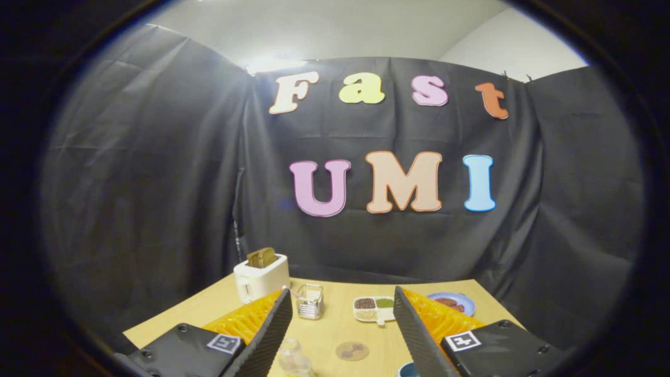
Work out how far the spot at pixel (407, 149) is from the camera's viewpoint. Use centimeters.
93.7 centimeters.
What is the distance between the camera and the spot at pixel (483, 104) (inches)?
34.5 inches.
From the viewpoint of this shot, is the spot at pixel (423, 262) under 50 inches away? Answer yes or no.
Yes.
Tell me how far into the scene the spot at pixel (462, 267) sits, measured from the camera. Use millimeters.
806 millimeters.
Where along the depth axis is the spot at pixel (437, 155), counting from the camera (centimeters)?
90.4 centimeters.
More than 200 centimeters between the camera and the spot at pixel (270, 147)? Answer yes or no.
No.
